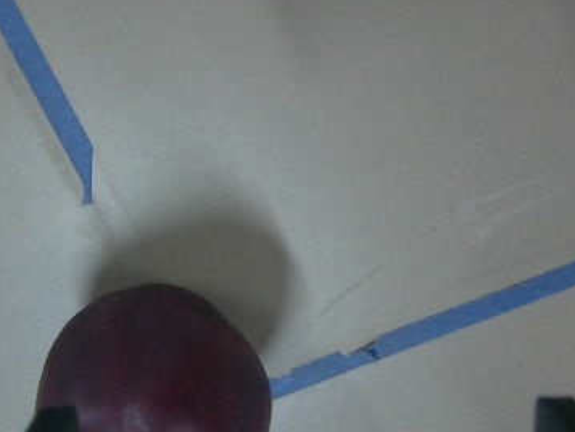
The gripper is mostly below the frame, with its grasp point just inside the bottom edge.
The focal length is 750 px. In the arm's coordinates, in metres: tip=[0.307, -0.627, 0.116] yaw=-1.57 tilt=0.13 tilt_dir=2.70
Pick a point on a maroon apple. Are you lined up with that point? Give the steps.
Maroon apple: pixel (166, 386)
Going straight down, the gripper lands at: (297, 232)
Offset right in the picture ~ -0.040 m
Offset up in the picture ~ -0.029 m
Picture right, in the arm's axes = (cos(yaw), sin(yaw)) = (cos(-1.57), sin(-1.57)) = (0.001, -1.000)
Picture up, in the arm's axes = (-sin(yaw), cos(yaw)) = (1.000, 0.001)
Move = offset right * picture right + offset up * picture up = -0.040 * (0.001, -1.000) + (-0.029) * (1.000, 0.001) = (-0.029, 0.040) m
New position = tip + move = (0.307, -0.627) + (-0.029, 0.040) = (0.278, -0.587) m
Length of the move = sqrt((-0.029)**2 + 0.040**2) = 0.049 m
Lined up (within 0.02 m)? 0.049 >= 0.02, so no
